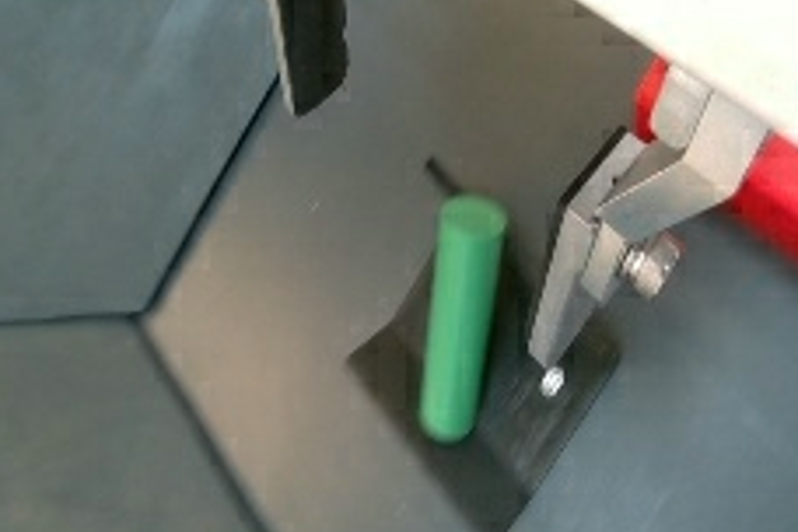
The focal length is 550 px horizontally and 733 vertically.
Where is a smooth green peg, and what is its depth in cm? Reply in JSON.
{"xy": [467, 323], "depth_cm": 27.9}
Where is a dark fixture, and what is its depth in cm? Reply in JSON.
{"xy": [519, 463], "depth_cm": 32.0}
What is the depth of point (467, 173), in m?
0.357
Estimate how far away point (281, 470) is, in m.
0.388
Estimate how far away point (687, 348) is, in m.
0.299
